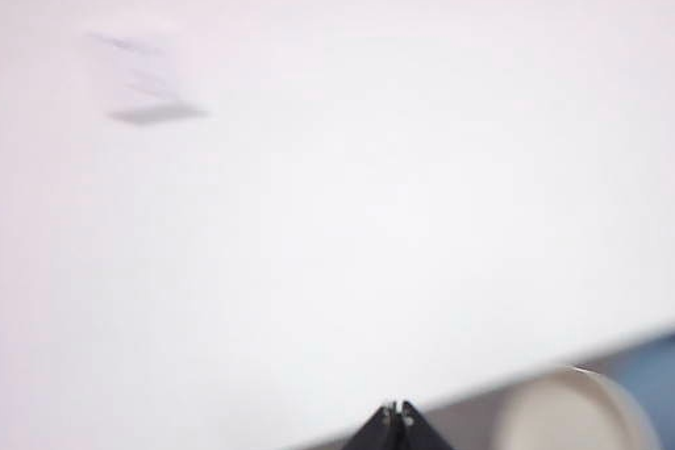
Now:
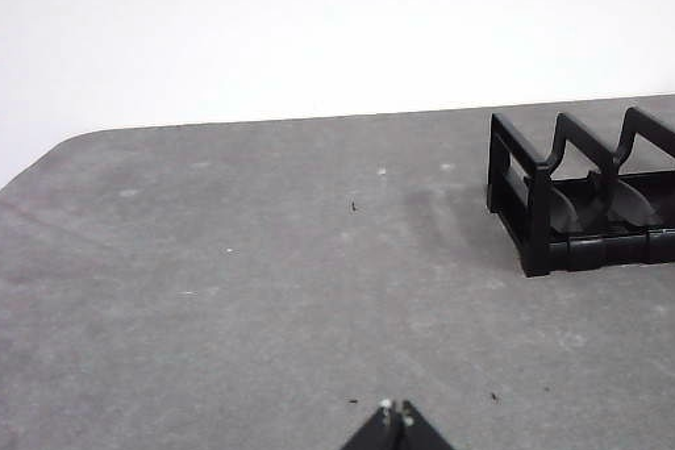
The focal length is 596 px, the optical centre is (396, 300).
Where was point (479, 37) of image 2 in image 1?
[306, 392]
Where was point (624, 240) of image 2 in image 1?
out of view
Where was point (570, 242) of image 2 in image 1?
out of view
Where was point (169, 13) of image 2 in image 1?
[18, 447]
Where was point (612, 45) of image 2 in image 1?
[412, 371]
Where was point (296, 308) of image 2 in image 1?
out of view
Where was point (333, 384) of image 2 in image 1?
out of view
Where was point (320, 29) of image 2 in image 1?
[166, 422]
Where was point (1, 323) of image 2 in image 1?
out of view
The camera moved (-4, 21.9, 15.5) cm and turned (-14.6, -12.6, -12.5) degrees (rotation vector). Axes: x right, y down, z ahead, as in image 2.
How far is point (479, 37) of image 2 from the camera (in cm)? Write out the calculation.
In image 1: (306, 392)
Lens distortion: small
Without the rotation = (306, 392) rotated by (14.6, 12.6, 12.5) degrees = (437, 233)
Shift in y = 233 - 37 = 196 px
Pixels from centre = 233 - 300 = -67 px
Depth = (focal length · move down - pixels from centre · move ahead) / shift = (596 · 21.9 - (-67) · 15.5) / 196 = (13052.4 - (-1038.5)) / 196 = 14090.9 / 196 = 71.9 cm
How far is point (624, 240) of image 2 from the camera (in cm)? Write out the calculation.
In image 1: out of view, so can't triangulate
Depth by eye ≈ 41.1 cm
